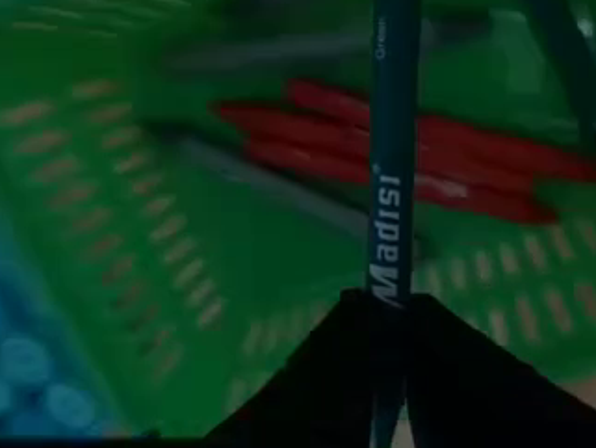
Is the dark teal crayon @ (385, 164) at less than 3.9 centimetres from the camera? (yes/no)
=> no
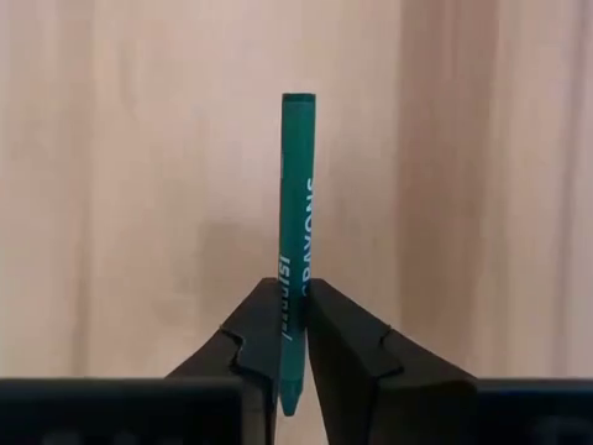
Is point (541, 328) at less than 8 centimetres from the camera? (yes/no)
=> no
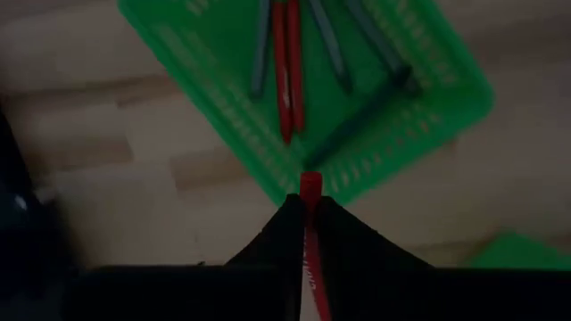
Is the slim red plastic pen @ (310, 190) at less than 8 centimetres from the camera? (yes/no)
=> no
